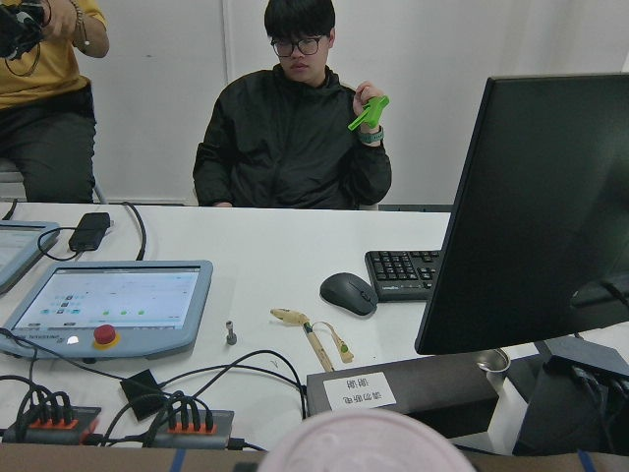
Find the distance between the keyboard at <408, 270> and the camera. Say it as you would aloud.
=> eighty-six centimetres
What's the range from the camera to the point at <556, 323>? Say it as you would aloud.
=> fifty-four centimetres
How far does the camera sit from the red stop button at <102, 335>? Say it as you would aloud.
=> sixty-five centimetres
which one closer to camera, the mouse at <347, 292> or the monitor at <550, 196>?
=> the monitor
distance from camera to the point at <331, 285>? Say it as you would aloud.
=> eighty centimetres
